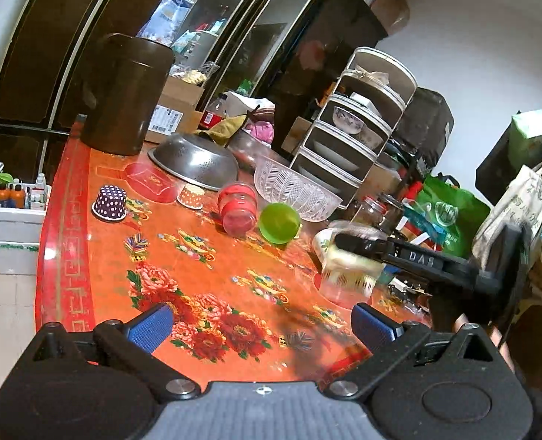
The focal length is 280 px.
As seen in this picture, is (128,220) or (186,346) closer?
(186,346)

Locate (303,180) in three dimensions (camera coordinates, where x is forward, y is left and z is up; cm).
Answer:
(59.7, -7.1, 8.6)

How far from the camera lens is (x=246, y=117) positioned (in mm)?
829

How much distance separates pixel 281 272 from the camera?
16.88 inches

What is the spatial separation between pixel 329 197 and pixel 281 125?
3.523 ft

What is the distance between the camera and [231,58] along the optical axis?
1149 mm

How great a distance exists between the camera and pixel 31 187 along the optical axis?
0.807 metres

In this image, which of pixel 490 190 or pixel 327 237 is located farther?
pixel 490 190

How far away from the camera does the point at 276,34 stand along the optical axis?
3.896 ft

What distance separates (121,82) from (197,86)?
274 millimetres

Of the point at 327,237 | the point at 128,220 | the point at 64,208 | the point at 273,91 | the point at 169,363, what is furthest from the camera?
the point at 273,91

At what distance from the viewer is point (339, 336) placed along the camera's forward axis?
1.146 ft

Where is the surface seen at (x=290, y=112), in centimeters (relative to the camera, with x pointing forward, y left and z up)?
(155.7, -12.1, 64.2)

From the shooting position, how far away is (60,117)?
32.66 inches

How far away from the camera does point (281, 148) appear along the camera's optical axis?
1.579 meters

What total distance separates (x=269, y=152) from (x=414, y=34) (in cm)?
162.2

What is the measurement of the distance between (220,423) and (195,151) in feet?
1.960

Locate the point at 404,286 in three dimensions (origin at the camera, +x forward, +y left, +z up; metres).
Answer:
(0.605, -0.328, -0.158)

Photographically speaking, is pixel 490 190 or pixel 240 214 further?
pixel 490 190

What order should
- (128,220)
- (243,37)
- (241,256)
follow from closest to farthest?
(128,220) < (241,256) < (243,37)

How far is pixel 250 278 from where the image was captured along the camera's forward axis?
36.9 centimetres

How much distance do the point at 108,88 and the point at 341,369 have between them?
633 mm

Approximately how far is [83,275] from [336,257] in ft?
0.777
